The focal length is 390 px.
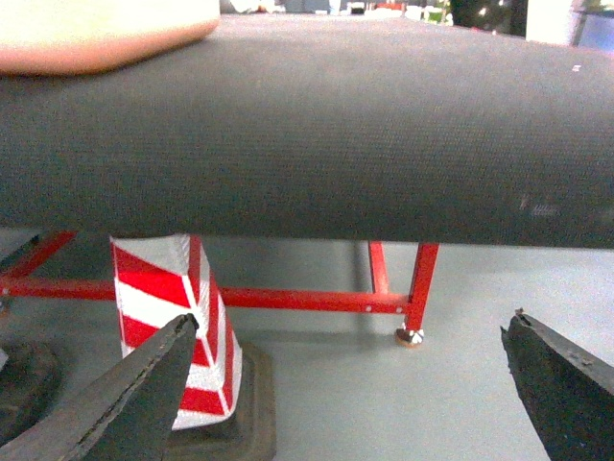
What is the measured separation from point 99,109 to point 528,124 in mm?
222

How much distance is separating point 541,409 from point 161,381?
8.5 centimetres

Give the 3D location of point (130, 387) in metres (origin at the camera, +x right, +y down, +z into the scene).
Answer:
(-0.035, 0.029, 0.074)

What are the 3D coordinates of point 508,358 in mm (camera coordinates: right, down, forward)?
(52, 31, 101)

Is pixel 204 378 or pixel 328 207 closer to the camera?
pixel 328 207

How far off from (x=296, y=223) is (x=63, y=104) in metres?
0.136

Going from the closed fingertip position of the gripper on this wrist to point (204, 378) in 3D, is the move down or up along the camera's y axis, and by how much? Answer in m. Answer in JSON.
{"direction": "down", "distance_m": 0.207}

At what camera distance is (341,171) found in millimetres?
192

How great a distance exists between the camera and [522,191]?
0.193 metres

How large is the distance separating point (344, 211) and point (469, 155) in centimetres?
6.8

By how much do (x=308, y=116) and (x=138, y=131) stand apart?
0.286ft

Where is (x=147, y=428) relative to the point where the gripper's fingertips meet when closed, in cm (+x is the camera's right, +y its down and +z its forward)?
(-4.3, 1.6, -2.1)

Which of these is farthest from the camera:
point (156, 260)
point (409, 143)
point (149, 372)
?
point (156, 260)

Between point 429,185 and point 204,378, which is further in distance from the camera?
point 204,378

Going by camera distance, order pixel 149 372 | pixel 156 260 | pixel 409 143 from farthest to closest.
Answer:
pixel 156 260 > pixel 409 143 > pixel 149 372

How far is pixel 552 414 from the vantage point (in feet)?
0.274

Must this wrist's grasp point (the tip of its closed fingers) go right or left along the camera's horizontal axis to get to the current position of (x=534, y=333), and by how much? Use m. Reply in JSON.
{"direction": "right", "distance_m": 0.042}

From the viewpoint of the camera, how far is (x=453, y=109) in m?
0.202

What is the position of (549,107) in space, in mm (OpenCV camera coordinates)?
(127, -71, 206)

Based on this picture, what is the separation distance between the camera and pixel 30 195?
0.200m

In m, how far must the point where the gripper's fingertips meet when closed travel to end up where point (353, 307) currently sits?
0.787

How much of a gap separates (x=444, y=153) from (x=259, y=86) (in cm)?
10.9

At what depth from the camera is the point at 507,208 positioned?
0.196 m

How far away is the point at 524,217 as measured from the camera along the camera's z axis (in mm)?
198

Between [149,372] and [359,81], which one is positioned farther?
[359,81]

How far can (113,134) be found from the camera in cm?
19.6

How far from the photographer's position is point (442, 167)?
0.191 m
